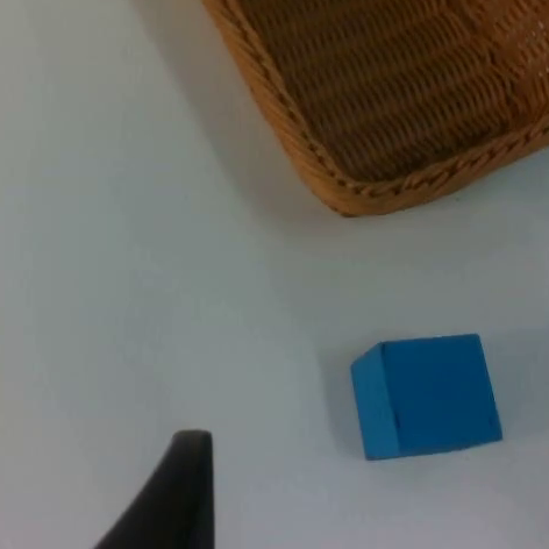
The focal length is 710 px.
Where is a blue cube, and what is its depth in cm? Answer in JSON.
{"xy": [426, 393], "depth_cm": 32.1}
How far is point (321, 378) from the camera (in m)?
0.367
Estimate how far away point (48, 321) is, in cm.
36.0
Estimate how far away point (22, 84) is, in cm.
40.6
